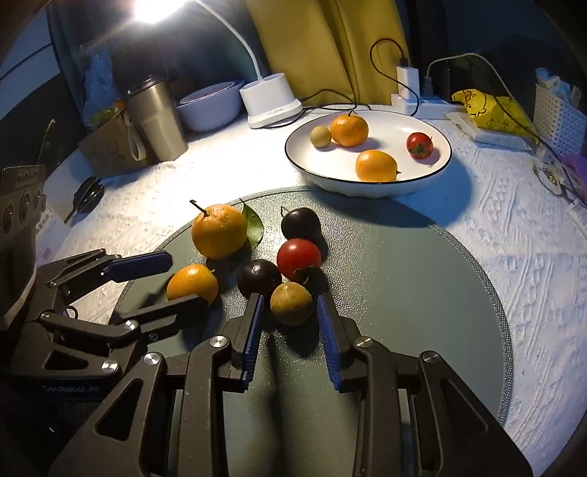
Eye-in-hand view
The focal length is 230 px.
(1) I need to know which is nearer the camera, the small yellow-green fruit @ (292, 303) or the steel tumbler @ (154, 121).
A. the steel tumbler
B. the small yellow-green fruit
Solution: B
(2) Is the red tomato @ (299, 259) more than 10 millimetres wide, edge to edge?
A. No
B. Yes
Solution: B
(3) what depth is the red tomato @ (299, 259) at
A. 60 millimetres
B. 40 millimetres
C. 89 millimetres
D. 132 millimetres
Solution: D
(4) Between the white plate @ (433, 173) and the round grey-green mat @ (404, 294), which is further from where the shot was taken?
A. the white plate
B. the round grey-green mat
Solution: A
